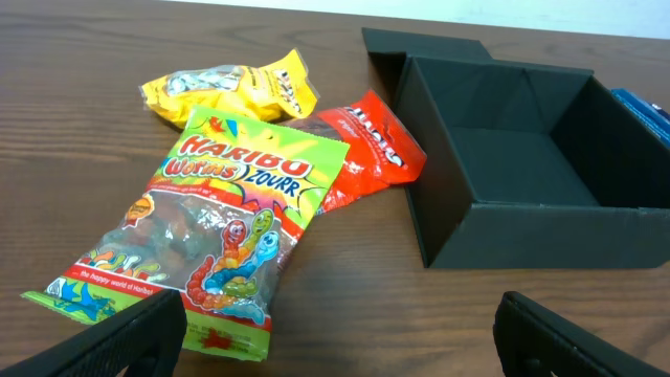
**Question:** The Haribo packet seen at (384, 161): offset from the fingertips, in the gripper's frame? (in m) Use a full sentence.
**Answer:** Using the gripper's own axes, the move from the fingertips to the Haribo packet seen at (384, 161) is 0.040 meters to the right, 0.033 meters down and 0.196 meters forward.

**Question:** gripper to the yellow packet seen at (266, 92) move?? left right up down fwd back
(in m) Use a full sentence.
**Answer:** My fingers reach the yellow packet seen at (266, 92) once I move 0.065 meters to the left, 0.014 meters up and 0.249 meters forward.

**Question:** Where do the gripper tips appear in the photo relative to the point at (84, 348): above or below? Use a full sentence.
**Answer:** In the photo, the gripper tips are above the point at (84, 348).

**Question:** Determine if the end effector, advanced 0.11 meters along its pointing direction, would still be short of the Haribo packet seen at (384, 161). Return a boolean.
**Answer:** true

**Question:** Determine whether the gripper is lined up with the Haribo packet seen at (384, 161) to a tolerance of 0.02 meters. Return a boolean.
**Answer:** false

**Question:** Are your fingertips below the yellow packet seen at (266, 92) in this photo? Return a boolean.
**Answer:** True.

